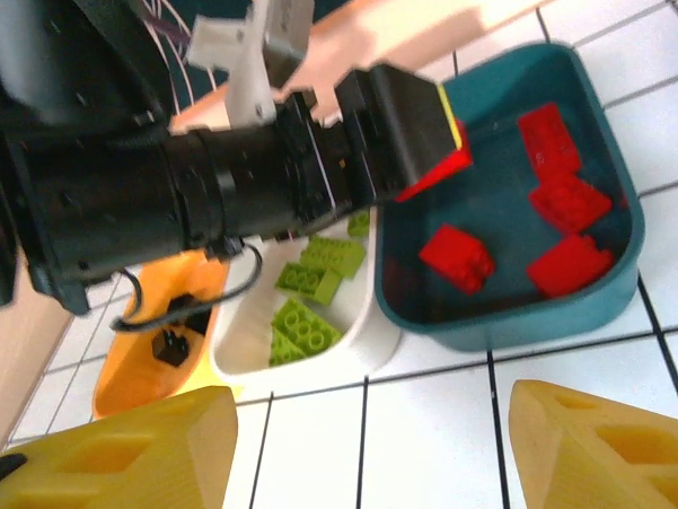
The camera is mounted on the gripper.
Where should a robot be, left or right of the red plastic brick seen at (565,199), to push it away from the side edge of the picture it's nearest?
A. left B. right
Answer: B
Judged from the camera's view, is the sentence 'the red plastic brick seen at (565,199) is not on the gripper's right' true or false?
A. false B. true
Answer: A
